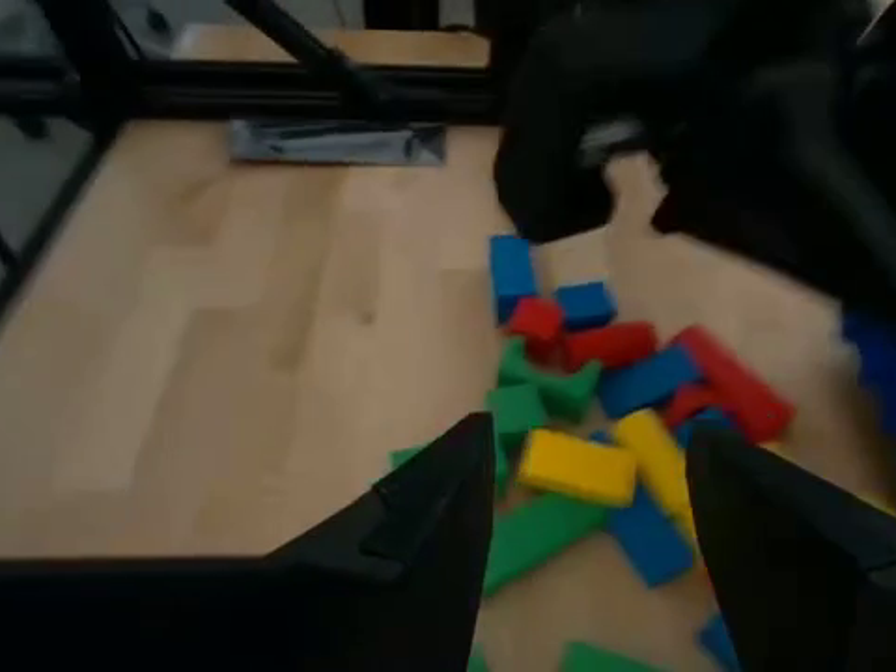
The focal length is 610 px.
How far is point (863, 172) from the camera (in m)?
0.19
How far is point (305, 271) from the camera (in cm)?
44.9
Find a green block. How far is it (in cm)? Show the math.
Pixel: (538, 531)
Endpoints: (518, 507), (549, 559)
Size in the image = sqrt((549 - 518)^2 + (559 - 507)^2) = 61 px
Actual size ≈ 3.1 cm
Depth = focal length * actual size / size in the image = 610 * 3.1 / 61 = 31.0 cm
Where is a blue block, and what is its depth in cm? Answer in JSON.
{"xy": [514, 279], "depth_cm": 41.7}
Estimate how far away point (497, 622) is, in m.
0.31
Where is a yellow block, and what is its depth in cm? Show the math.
Pixel: (575, 467)
Endpoints: (522, 453), (633, 482)
Size in the image = sqrt((633 - 522)^2 + (482 - 453)^2) = 115 px
Actual size ≈ 6.2 cm
Depth = focal length * actual size / size in the image = 610 * 6.2 / 115 = 32.9 cm
